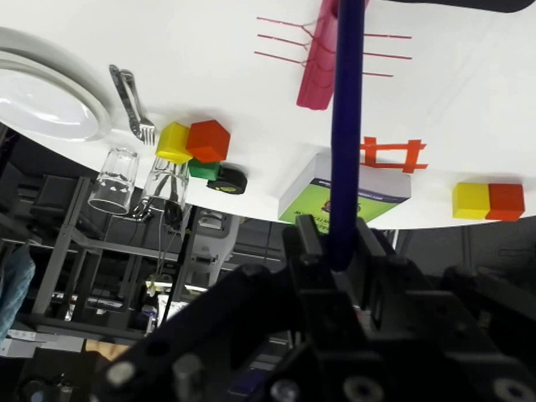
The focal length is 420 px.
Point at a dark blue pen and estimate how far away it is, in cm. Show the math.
Location: (347, 118)
Endpoints: (332, 127), (360, 129)
Span in pixels = sqrt((360 - 332)^2 + (129 - 127)^2) = 28 px
Actual span: about 1.0 cm
Depth = focal length * actual span / span in pixels = 420 * 1.0 / 28 = 15.0 cm
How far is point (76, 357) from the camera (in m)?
3.303
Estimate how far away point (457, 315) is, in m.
0.097
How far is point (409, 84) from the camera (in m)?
0.516
